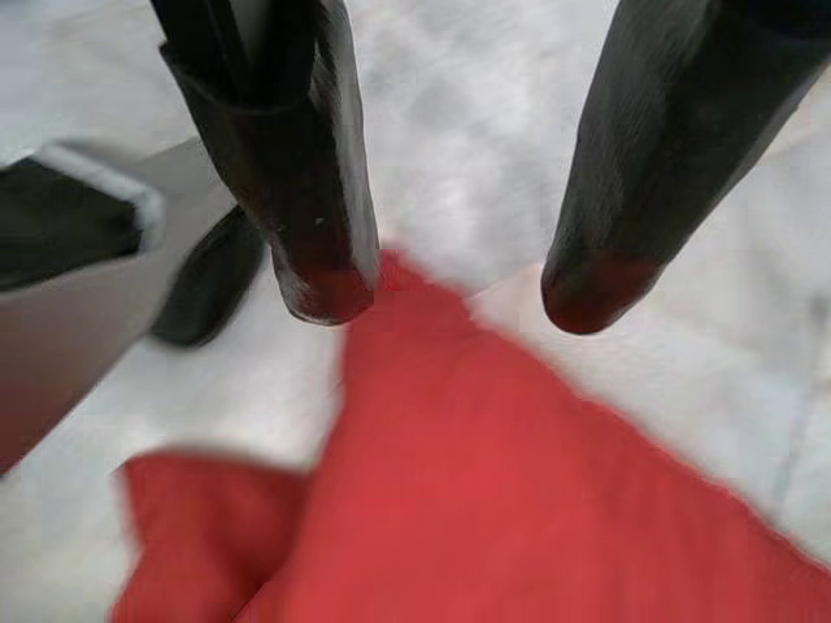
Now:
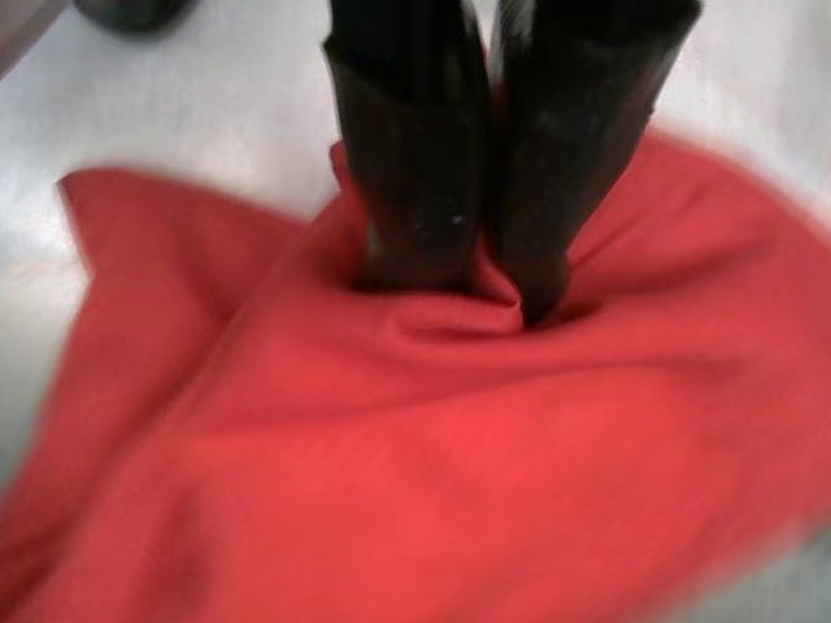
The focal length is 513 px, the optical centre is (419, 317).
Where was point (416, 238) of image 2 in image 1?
on the gripper
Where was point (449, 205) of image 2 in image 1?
on the gripper
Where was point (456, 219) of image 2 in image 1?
on the gripper
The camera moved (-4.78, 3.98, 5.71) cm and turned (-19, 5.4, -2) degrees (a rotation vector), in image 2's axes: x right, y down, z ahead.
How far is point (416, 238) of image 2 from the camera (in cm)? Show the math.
In image 1: it moves with the camera, so can't triangulate
Depth by eye ≈ 6.4 cm
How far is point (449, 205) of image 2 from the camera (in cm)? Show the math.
In image 1: it moves with the camera, so can't triangulate
Depth by eye ≈ 5.9 cm
